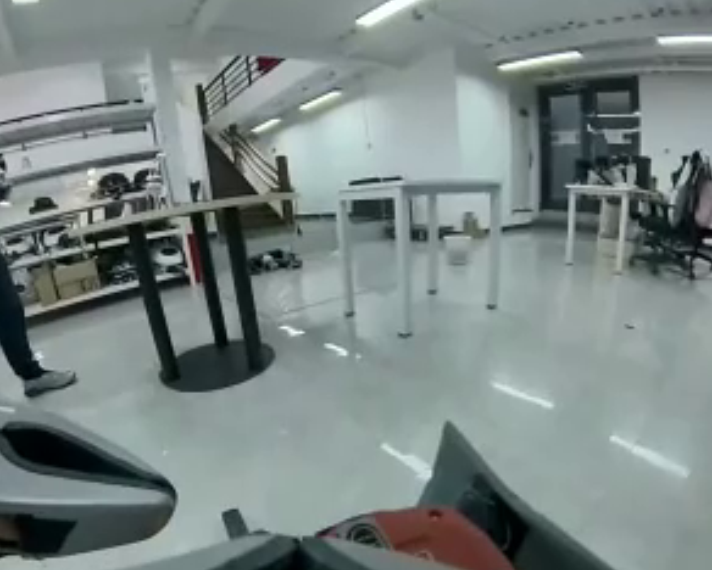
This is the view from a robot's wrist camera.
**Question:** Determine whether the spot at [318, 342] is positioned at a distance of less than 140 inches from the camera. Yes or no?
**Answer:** yes

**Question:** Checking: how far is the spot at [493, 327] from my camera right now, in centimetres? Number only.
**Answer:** 197.7

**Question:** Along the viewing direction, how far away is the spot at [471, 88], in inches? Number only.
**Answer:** 205.2

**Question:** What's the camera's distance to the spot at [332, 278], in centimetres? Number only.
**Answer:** 332.2

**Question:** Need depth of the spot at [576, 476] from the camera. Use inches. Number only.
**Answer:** 34.1

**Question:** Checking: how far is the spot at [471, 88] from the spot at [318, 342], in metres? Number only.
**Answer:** 4.967

